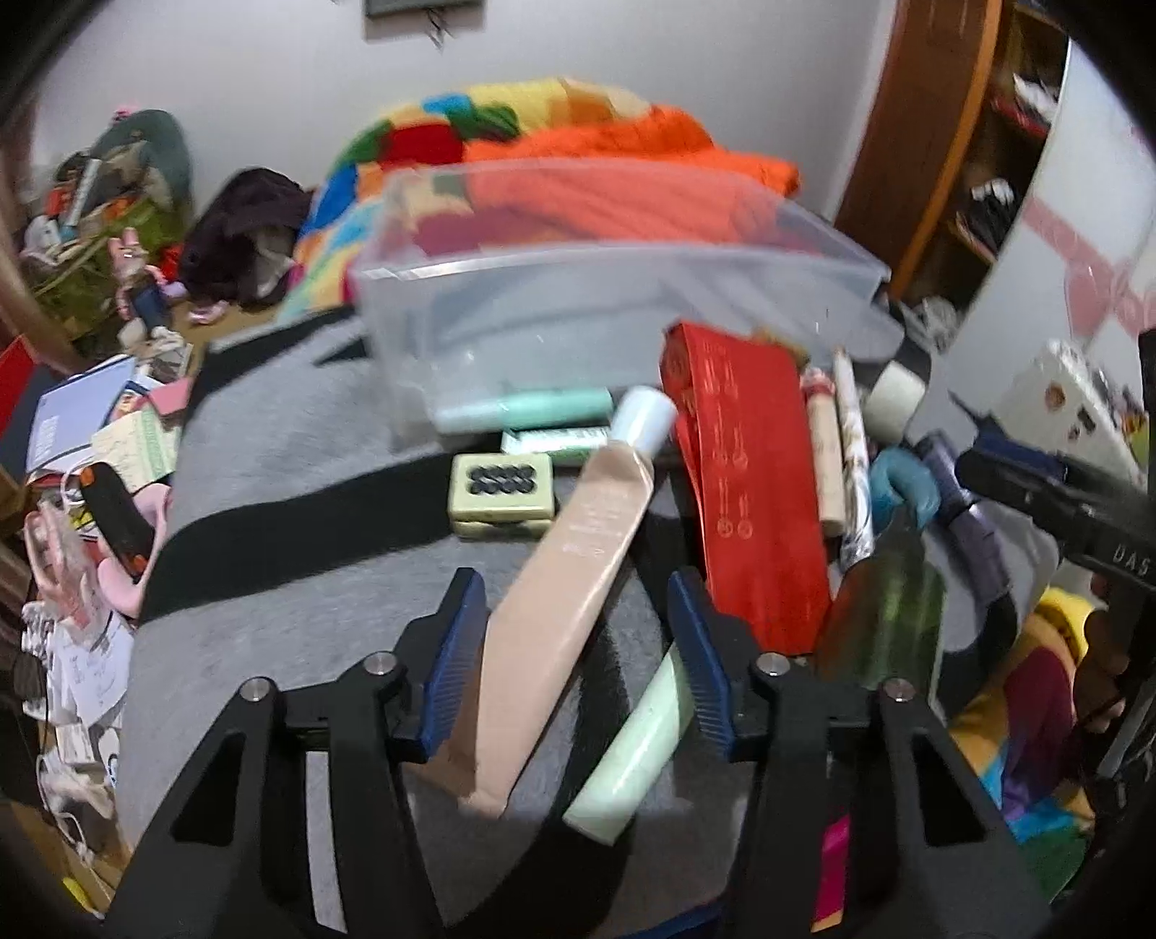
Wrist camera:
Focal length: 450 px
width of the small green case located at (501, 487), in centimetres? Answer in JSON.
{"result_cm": 3.6}

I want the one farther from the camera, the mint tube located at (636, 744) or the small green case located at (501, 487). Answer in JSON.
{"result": "small green case"}

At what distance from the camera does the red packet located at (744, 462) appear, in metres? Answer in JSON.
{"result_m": 0.144}

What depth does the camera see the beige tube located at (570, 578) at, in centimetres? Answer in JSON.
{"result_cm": 12.5}

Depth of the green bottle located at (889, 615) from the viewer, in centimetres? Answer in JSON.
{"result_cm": 9.6}

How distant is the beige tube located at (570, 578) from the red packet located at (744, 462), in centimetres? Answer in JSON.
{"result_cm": 7.0}

